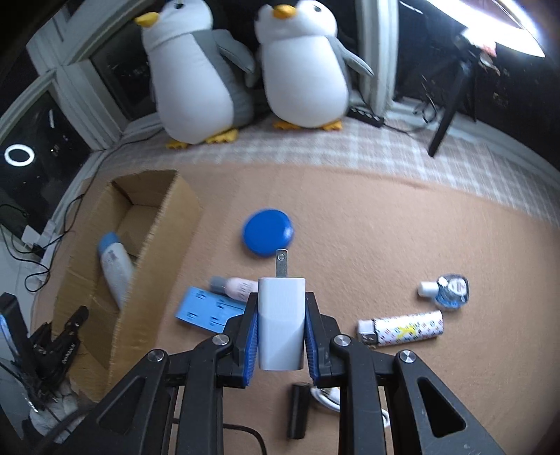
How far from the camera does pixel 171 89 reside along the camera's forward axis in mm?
233

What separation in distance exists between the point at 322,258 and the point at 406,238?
93 mm

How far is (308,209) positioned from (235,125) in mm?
206

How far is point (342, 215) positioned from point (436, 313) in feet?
0.46

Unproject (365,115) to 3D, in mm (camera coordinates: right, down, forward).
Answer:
(137, -209, 288)

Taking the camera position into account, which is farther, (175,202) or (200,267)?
(200,267)

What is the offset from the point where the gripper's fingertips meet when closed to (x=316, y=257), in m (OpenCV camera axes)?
(0.032, -0.023, 0.076)

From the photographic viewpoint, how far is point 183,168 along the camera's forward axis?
0.31 m

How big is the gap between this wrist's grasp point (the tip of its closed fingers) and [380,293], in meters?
0.10

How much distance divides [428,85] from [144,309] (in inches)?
18.06

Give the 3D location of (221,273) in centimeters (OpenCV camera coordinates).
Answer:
(-6.1, 3.0, 21.5)

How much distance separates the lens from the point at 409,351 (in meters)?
0.07

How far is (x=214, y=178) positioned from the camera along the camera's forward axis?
0.28 metres

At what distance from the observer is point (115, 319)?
0.20 meters

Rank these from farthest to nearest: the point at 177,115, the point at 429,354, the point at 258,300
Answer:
the point at 177,115, the point at 429,354, the point at 258,300

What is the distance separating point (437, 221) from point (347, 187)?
0.379ft

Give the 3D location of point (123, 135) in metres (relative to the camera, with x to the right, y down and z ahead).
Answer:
(-0.486, -0.333, 0.470)

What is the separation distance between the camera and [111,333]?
196mm

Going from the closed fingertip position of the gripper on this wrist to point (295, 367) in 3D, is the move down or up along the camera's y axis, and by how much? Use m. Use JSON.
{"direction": "down", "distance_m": 0.022}

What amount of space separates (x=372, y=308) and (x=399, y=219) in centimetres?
10.1

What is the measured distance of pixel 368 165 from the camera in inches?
9.80

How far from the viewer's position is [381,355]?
0.07 meters

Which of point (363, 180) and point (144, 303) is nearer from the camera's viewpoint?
point (144, 303)

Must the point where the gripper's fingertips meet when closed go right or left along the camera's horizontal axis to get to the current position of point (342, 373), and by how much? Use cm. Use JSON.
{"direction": "right", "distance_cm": 2.1}

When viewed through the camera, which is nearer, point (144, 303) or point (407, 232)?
point (144, 303)

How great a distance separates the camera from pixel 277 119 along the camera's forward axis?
32.8 centimetres

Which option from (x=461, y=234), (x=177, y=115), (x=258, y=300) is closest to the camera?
(x=258, y=300)
